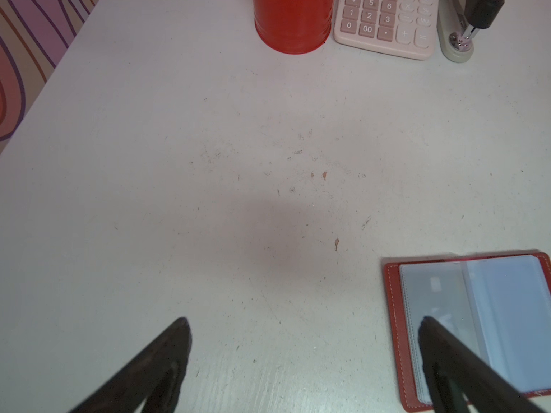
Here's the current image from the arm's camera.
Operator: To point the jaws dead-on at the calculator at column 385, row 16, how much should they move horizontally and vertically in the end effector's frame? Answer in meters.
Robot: right by 0.094, then up by 0.136
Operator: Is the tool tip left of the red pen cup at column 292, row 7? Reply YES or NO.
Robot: NO
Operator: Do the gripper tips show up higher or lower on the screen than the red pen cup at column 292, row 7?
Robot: lower
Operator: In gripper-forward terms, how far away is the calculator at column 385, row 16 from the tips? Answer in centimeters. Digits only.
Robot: 27.4
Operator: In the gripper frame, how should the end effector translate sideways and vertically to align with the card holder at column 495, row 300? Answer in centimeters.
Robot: right by 16.4, then down by 8.0
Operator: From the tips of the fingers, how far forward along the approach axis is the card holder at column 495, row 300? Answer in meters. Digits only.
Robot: 0.084
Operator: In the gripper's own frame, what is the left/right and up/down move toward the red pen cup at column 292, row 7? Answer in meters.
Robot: left by 0.011, then up by 0.135
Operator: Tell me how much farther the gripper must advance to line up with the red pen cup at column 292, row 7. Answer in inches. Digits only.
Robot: 8.7
